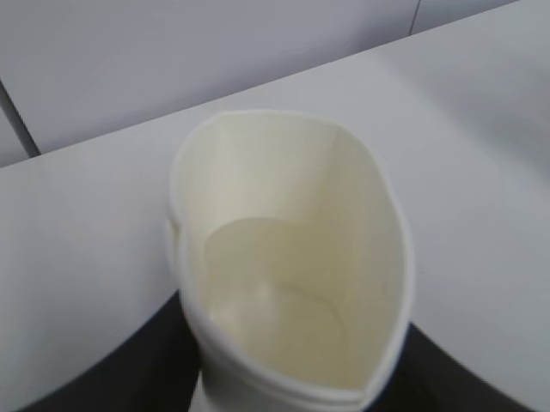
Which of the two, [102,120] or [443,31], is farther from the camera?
[443,31]

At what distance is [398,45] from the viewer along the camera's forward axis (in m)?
0.450

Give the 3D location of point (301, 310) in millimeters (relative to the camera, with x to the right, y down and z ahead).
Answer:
(11, 50, 177)

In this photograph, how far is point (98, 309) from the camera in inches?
9.94

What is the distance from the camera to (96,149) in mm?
337

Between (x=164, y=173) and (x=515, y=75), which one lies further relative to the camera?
(x=515, y=75)

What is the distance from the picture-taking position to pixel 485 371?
238mm

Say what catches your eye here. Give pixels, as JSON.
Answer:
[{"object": "cup", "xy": [284, 257]}]

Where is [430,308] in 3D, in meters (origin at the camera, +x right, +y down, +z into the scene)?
(0.095, 0.071, 0.261)

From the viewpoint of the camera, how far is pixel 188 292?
10.8 cm

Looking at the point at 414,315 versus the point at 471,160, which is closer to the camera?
the point at 414,315

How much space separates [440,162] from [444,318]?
134 millimetres

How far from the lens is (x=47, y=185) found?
1.023ft

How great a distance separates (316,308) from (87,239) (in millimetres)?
178

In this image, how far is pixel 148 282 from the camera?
265 mm

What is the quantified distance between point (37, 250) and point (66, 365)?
0.083 m

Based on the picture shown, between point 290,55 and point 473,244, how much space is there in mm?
248

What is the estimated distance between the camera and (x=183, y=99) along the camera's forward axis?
391 millimetres
